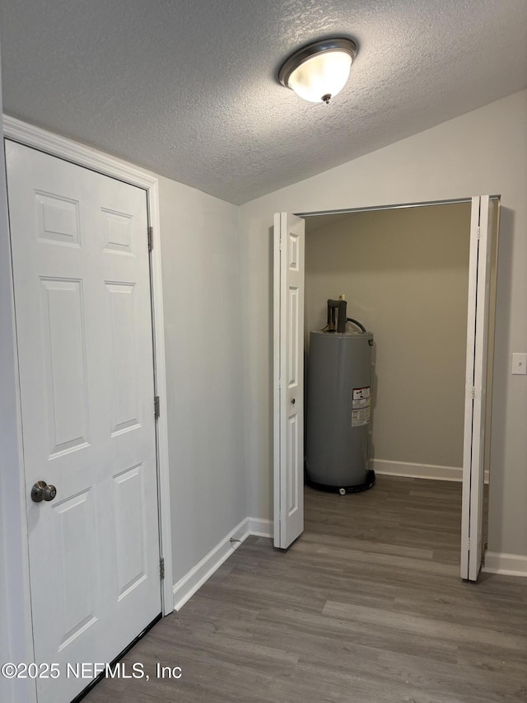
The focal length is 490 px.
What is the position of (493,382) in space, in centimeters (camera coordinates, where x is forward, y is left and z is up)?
(277, -129, -18)

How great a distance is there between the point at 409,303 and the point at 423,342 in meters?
0.37

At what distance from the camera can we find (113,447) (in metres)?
2.08

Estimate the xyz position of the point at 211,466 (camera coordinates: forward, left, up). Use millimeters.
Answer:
(2873, 305, -668)

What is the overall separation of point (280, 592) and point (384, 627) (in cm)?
57

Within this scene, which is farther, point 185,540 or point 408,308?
point 408,308

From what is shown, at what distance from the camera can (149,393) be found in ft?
7.55

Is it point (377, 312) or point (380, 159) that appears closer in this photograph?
point (380, 159)

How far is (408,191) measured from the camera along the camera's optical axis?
2.80 meters

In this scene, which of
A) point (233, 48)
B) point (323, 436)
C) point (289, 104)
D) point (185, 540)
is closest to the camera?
point (233, 48)

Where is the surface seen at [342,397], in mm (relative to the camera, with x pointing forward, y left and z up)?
(4043, -645, -378)

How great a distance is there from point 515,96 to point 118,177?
2095 millimetres

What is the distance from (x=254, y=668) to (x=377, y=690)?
509 millimetres

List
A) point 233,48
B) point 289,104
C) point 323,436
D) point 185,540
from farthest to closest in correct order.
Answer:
point 323,436, point 185,540, point 289,104, point 233,48

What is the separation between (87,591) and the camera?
6.32 ft

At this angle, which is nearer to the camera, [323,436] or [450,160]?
[450,160]

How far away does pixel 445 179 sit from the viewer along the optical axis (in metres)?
2.74

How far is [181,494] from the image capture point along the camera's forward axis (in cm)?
258

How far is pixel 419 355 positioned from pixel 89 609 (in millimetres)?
3363

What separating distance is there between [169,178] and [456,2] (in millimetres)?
1394

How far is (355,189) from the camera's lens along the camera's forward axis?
114 inches

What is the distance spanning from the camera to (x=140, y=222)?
2221mm

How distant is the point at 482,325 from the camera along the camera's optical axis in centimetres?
254
